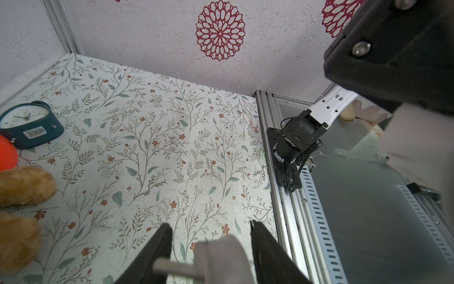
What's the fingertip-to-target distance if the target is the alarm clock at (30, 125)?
The straight-line distance between the gripper tips and the alarm clock at (30, 125) is 44.8 cm.

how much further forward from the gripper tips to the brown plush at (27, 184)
Along where the gripper points, the separation between its tips and the brown plush at (27, 184) is 14.6 cm.

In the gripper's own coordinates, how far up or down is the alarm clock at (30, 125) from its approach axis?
In the gripper frame, the vertical correction needed to align with the alarm clock at (30, 125) is 3.3 cm down.

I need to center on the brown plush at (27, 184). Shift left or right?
The brown plush at (27, 184) lies to the gripper's left.

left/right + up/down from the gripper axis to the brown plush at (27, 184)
In the tool frame, pointing the fingers straight at the brown plush at (27, 184) calls for a shift of 31.9 cm left and 9.5 cm down.

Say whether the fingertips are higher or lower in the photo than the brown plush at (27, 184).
The fingertips are lower in the photo.

